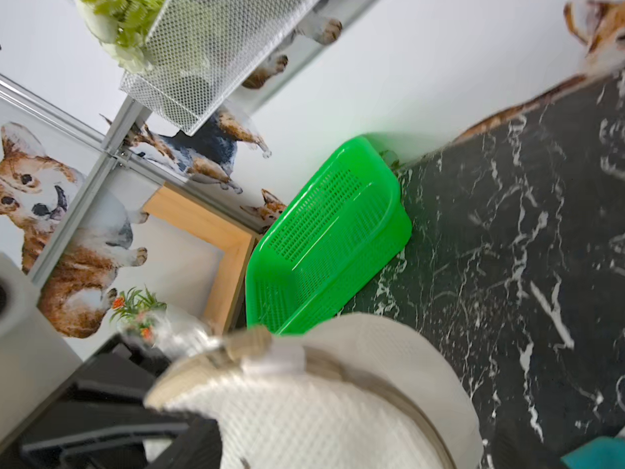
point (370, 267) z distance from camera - 56.3 cm
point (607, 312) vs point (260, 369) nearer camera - Point (260, 369)
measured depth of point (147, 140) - 85.5 cm
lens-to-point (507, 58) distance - 46.8 cm
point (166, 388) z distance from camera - 15.8 cm
